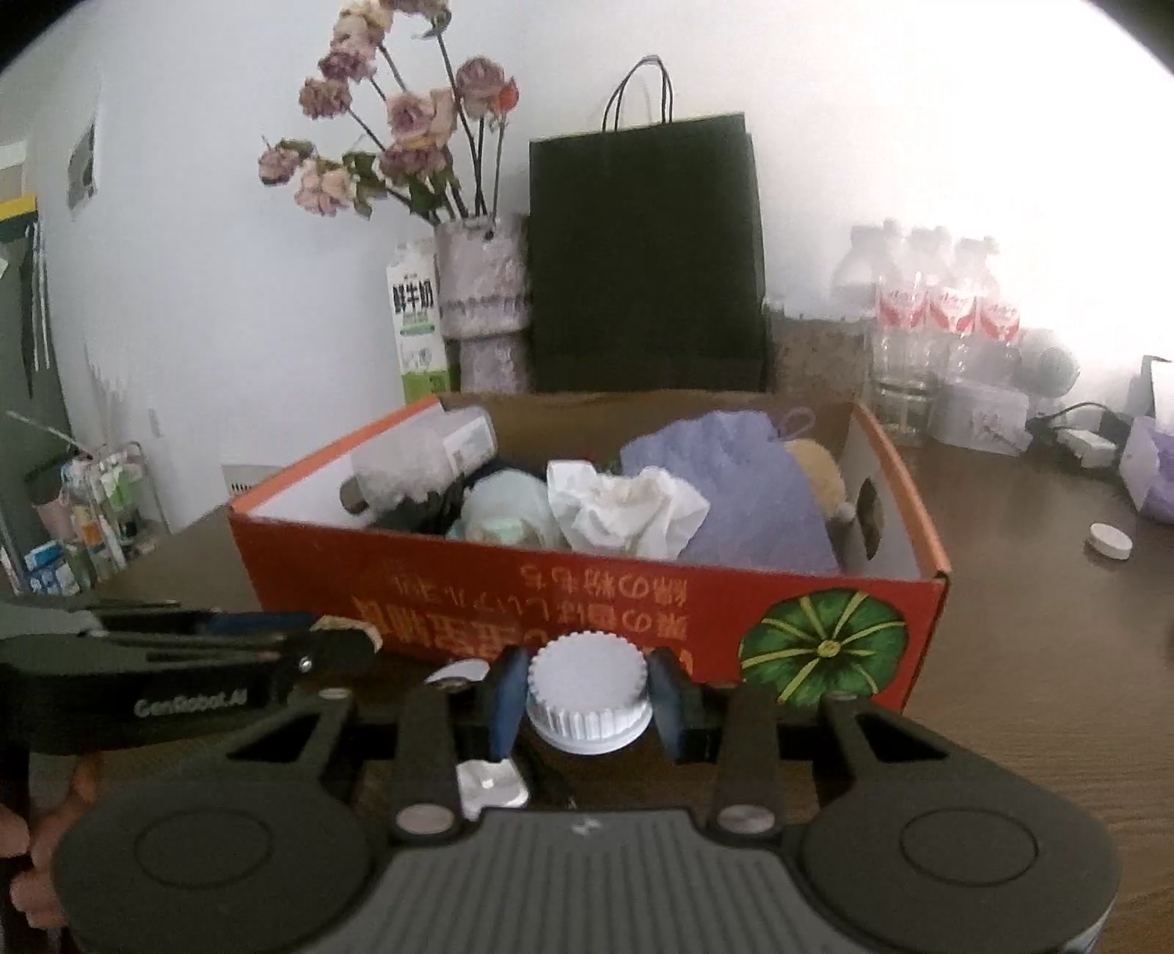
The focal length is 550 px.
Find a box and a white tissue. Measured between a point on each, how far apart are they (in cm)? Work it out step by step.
Box: at (442, 601), depth ≈ 21.6 cm
White tissue: at (650, 514), depth ≈ 24.6 cm
Offset in the image plane ≈ 9.5 cm
Depth offset = 24.6 − 21.6 = 3.0 cm
Straight-line distance = √(offset in the image plane² + depth offset²) = √(9.5² + 3.0²) = 10.0 cm
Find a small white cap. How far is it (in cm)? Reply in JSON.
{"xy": [588, 680], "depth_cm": 13.2}
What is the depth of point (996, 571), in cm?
26.8
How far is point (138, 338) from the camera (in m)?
1.111
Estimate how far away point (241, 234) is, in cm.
83.1
